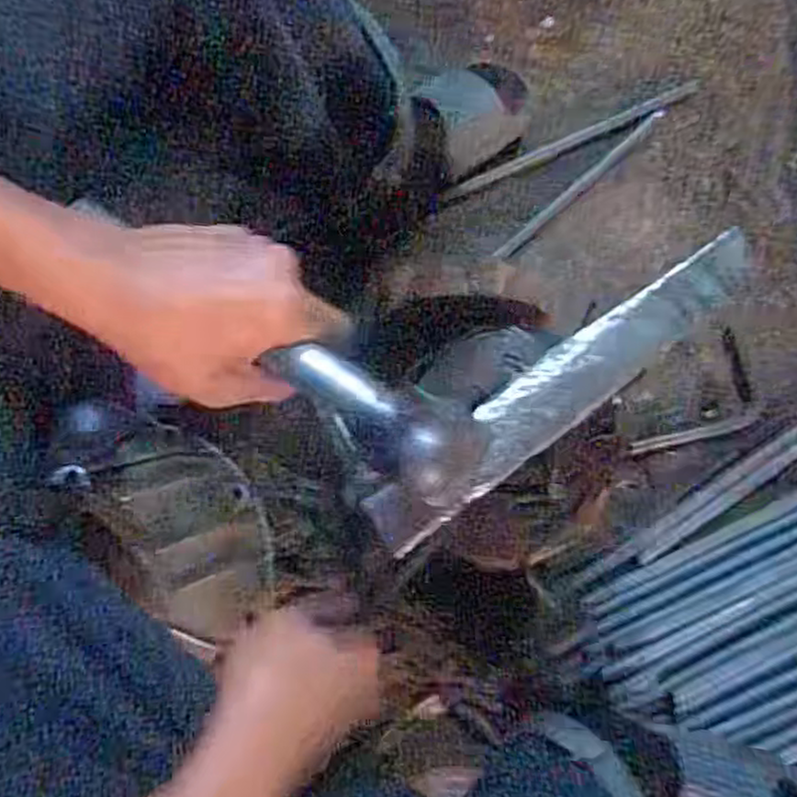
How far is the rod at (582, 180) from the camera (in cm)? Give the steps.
Edges: (499, 258), (664, 110)
Real size ≈ 25.0 cm
Size in the image = √((664 - 499)² + (258 - 110)²) = 222 px
Focal length ≈ 730 px
Distance = focal length · real size / size in the image = 730 · 25.0 / 222 = 82.2 cm
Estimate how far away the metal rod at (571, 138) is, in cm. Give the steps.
Edges: (439, 201), (697, 86)
Real size ≈ 32.2 cm
Size in the image = √((697 - 439)² + (201 - 86)²) = 282 px
Distance = focal length · real size / size in the image = 730 · 32.2 / 282 = 83.4 cm
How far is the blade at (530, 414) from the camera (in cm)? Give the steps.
Edges: (379, 536), (745, 243)
Real size ≈ 29.1 cm
Size in the image = √((745 - 379)² + (536 - 243)²) = 469 px
Distance = focal length · real size / size in the image = 730 · 29.1 / 469 = 45.3 cm
